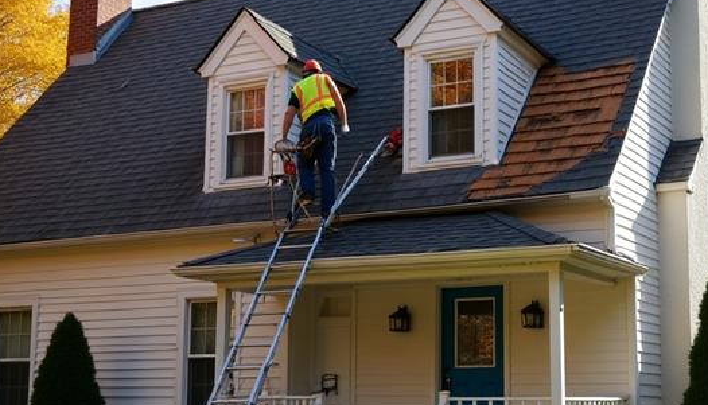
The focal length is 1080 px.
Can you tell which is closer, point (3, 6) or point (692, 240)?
point (692, 240)

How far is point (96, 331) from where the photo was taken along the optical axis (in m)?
16.2

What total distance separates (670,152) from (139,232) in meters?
7.49

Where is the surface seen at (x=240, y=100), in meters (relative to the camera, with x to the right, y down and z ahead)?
(-1.64, -1.48, 15.79)

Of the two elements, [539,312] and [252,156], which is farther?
[252,156]

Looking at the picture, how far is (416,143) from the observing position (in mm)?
14057

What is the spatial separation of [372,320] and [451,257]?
297 cm

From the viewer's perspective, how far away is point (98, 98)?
19498mm

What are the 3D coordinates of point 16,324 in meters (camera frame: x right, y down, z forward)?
(-5.28, 1.92, 17.27)

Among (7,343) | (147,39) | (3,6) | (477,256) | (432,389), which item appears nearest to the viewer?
(477,256)

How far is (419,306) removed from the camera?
13632 mm

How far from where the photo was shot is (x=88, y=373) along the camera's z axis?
587 inches

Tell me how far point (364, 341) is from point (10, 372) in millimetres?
6363

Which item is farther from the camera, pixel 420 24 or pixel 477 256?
pixel 420 24

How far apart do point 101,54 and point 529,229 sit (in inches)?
467

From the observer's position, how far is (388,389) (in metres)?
13.7

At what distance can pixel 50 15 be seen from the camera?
26.8 meters

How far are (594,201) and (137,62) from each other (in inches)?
417

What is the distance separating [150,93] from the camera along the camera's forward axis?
18.8m

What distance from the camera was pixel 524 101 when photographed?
1404 cm

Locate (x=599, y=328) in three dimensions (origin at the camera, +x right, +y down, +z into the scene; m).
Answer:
(2.92, 1.50, 12.70)

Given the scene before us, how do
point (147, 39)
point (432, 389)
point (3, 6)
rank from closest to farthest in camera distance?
point (432, 389)
point (147, 39)
point (3, 6)

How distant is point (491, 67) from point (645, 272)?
3.18 metres
